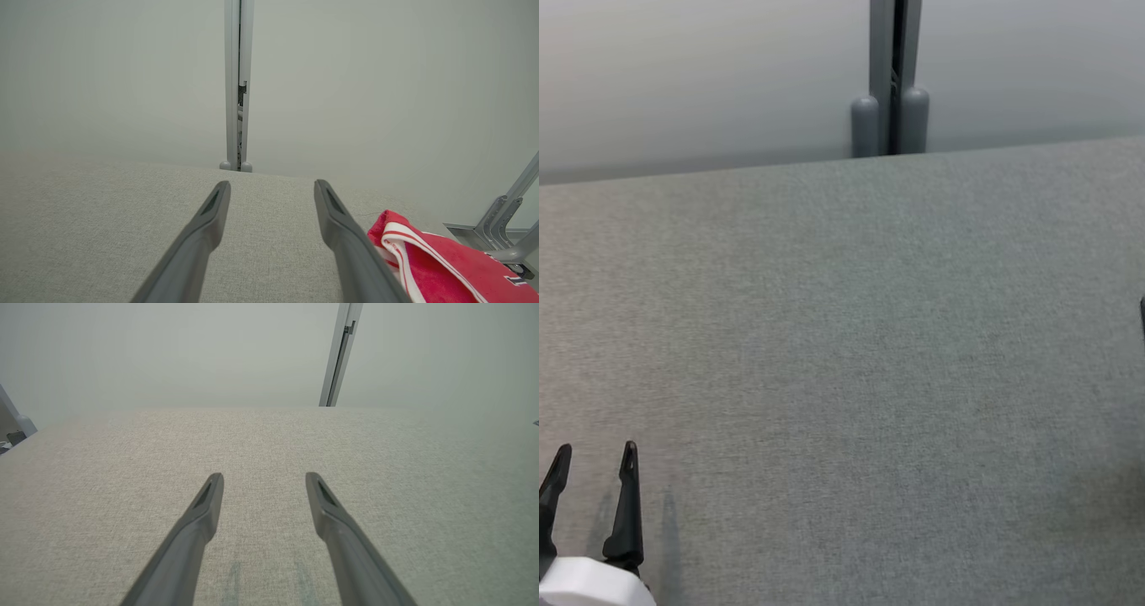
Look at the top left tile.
Which has more distance from the camera: the spot at [336, 100] or the spot at [60, 271]? Return JSON.
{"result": "spot at [336, 100]"}

If I'm looking through this camera, how far away is the spot at [201, 45] in cm? A rough figure will do. Return JSON.
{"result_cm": 55}

Tell me the distance from the viewpoint to the spot at [279, 207]. Answer in cm. A rough figure will do. Return JSON.
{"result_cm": 33}

Based on this photo, what's the distance between the spot at [279, 207] and the spot at [136, 222] in cm? A rough figure will do. Return JSON.
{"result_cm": 20}

